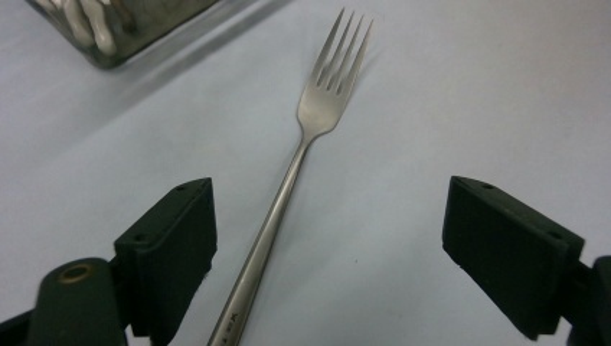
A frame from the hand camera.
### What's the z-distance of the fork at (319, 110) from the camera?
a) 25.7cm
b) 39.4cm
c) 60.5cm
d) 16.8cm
d)

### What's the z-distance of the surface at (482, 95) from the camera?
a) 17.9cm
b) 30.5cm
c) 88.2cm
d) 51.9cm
a)

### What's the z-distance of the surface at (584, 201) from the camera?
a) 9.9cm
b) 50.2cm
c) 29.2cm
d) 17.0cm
d)

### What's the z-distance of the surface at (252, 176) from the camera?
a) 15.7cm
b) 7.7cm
a)

